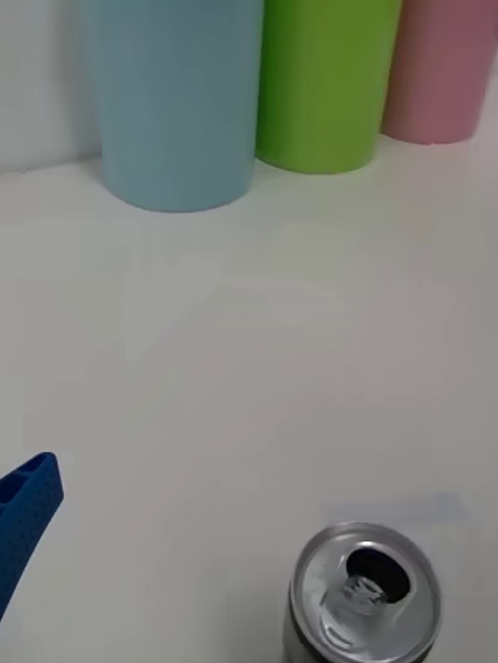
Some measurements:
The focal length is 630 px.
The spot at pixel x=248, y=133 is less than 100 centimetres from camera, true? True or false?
True

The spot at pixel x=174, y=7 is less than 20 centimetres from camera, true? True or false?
False

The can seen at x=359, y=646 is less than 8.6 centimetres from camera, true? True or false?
False

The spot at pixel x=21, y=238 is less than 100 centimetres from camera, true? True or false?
True

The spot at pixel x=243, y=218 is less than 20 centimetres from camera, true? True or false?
False

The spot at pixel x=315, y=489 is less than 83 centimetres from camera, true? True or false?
True

